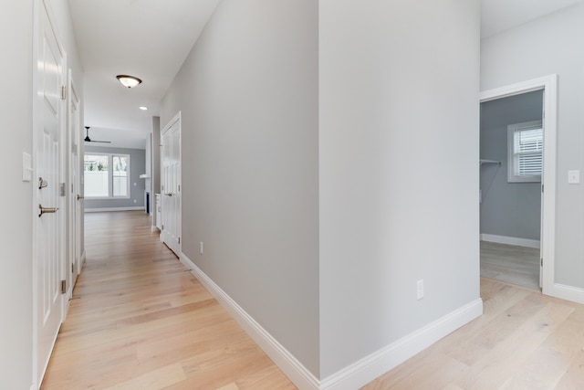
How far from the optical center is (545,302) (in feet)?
7.75

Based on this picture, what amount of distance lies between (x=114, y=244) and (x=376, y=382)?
15.8 ft

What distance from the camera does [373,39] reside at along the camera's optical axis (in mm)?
1433

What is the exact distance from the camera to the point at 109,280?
2.92 meters

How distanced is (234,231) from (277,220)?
69 centimetres

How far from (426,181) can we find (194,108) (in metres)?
2.53

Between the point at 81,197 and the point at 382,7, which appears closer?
the point at 382,7

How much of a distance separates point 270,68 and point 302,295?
1295mm

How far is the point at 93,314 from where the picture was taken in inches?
85.0

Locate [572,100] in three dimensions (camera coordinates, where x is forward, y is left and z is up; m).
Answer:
(2.39, -2.47, 0.83)

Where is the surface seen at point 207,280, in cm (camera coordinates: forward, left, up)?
(267, 83, -84)

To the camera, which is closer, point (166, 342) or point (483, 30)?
point (166, 342)

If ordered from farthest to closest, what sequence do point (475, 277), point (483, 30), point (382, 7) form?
point (483, 30), point (475, 277), point (382, 7)

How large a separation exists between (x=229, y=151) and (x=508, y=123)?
529cm

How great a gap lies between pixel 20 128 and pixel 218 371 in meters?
1.48

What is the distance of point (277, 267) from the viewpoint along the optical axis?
156 centimetres

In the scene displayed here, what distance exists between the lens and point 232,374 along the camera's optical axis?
149 centimetres

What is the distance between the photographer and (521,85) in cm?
263

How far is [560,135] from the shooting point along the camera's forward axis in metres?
2.46

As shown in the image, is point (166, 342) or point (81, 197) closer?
point (166, 342)

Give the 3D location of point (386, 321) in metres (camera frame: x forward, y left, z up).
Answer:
(1.52, -0.53, -0.71)

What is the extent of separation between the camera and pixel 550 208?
2.51m

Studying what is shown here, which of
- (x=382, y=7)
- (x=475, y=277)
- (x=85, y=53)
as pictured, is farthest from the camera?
(x=85, y=53)
